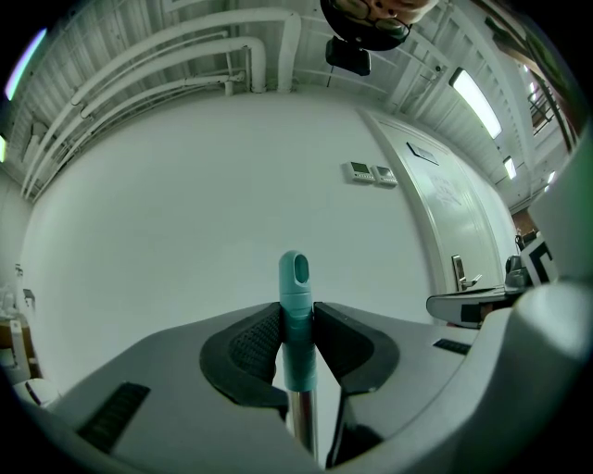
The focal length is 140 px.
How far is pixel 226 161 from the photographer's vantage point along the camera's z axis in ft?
1.321

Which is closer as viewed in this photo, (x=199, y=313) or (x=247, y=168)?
(x=199, y=313)

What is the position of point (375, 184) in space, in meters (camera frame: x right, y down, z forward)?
(0.279, -0.186, 0.452)

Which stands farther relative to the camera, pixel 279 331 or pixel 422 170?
pixel 422 170

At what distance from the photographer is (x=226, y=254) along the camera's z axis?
11.97 inches

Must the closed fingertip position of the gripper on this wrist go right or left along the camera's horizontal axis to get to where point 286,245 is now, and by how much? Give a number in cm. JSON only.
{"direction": "left", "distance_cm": 3.6}

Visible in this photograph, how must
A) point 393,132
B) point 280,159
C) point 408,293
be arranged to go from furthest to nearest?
point 393,132 → point 280,159 → point 408,293

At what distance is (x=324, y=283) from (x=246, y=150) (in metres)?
0.494

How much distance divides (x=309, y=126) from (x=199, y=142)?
47.5 centimetres

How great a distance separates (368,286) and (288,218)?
0.268m

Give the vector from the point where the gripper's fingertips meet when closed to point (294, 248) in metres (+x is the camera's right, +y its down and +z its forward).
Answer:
(-0.018, -0.023, 0.220)

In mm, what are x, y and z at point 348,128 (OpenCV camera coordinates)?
(253, -544, 579)

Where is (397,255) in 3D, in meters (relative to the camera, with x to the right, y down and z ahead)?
(0.290, 0.060, 0.361)

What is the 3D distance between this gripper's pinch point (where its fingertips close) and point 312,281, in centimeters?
20.5

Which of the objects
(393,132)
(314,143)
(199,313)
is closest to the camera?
(199,313)

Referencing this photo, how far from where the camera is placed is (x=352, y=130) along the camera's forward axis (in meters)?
0.574

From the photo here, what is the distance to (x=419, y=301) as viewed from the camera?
1.039 ft

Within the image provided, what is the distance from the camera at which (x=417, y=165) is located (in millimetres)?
576

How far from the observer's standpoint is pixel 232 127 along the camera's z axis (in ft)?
1.567

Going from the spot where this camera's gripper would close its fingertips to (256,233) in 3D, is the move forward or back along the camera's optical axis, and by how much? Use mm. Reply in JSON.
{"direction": "forward", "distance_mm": 221}

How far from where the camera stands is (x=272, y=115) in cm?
54.1

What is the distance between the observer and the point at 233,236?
32.1 cm

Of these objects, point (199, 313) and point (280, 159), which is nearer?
point (199, 313)

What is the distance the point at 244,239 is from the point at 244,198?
4.68 inches

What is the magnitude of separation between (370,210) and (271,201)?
29.7cm

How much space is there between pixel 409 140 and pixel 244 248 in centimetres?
117.1

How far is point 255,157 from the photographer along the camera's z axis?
42.1cm
